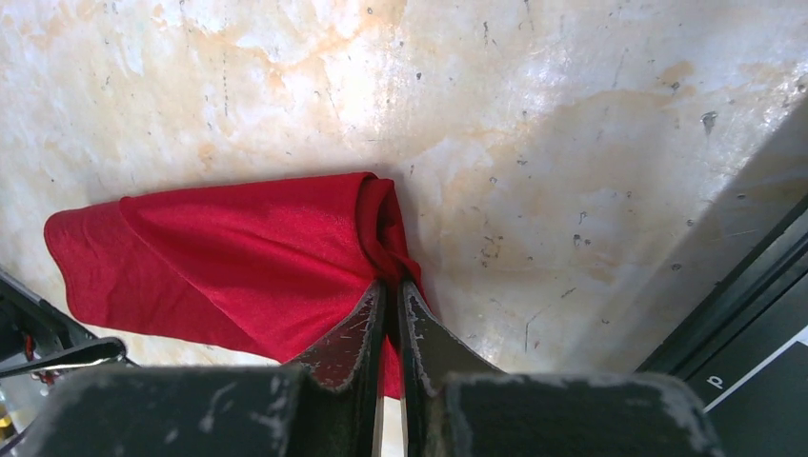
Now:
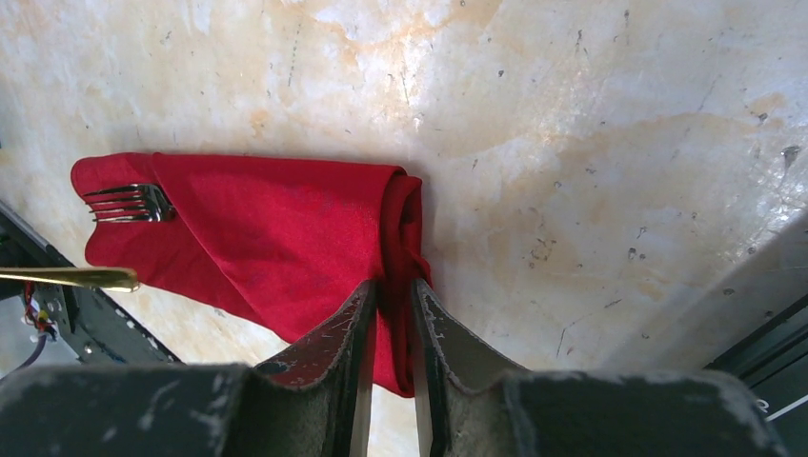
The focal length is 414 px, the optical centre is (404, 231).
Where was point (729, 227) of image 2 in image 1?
[664, 201]
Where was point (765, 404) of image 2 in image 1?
[718, 380]
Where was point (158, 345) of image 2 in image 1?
hidden
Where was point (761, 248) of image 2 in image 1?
[699, 218]
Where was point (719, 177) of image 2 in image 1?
[646, 152]
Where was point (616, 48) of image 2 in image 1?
[522, 35]
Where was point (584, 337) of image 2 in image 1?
[547, 329]
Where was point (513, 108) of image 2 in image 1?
[436, 109]
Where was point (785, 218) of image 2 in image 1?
[716, 186]
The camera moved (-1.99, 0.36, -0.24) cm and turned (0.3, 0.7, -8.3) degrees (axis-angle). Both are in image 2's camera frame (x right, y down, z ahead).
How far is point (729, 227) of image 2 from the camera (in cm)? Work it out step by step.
Match in image 1: (664, 201)
Lens distortion: small
Corrected for the turn = (664, 201) rotated by (-0.3, -0.7, 8.3) degrees = (658, 241)
Disparity in x = 658 - 729 = -71 px
Pixels from centre = 658 - 404 = 254 px
Depth = (focal length * move right - pixels from centre * move ahead) / disparity = (414 * (-1.99) - 254 * (-0.24)) / (-71) = (-823.86 - (-60.96)) / (-71) = -762.9 / (-71) = 10.7 cm
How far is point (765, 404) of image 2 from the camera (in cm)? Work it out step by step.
Match in image 1: (718, 380)
Lens distortion: small
Corrected for the turn = (718, 380) rotated by (-0.3, -0.7, 8.3) degrees = (686, 424)
Disparity in x = 686 - 765 = -79 px
Pixels from centre = 686 - 404 = 282 px
Depth = (focal length * move right - pixels from centre * move ahead) / disparity = (414 * (-1.99) - 282 * (-0.24)) / (-79) = (-823.86 - (-67.68)) / (-79) = -756.18 / (-79) = 9.6 cm
